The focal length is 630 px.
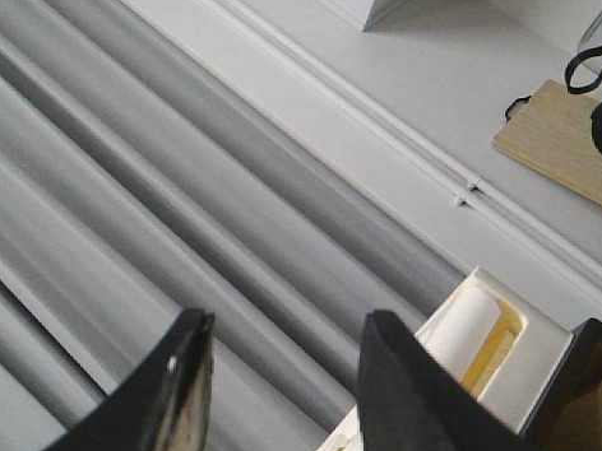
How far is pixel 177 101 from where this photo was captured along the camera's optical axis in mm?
1232

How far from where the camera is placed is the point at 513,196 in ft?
4.019

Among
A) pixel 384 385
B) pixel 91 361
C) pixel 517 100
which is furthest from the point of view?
pixel 517 100

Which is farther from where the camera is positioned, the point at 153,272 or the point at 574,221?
the point at 574,221

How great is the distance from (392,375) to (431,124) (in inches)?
48.79

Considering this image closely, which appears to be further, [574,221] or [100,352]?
[574,221]

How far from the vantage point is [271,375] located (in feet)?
3.087

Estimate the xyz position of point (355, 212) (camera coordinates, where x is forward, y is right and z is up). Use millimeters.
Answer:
(1168, 100, 25)

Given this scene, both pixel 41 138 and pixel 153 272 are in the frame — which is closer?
pixel 153 272

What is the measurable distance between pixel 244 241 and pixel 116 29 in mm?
564

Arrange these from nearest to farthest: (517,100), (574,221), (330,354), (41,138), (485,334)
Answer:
1. (485,334)
2. (330,354)
3. (41,138)
4. (574,221)
5. (517,100)

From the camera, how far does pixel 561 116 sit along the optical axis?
4.208ft

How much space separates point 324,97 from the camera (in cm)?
127.5

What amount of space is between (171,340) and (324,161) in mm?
1121

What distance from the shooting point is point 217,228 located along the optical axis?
1.054 m

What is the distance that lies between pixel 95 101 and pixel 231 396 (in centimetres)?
62.7

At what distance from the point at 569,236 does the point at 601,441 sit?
0.812 meters

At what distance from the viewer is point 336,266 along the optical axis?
1089mm

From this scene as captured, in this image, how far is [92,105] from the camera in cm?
117.3

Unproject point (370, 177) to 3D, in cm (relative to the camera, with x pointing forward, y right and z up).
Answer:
(119.9, 13.3, 9.2)

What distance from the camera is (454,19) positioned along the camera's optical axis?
4.722 feet

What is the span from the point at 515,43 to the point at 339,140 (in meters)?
0.517

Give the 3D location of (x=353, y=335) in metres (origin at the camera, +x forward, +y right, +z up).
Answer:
(1.035, 0.085, -0.177)
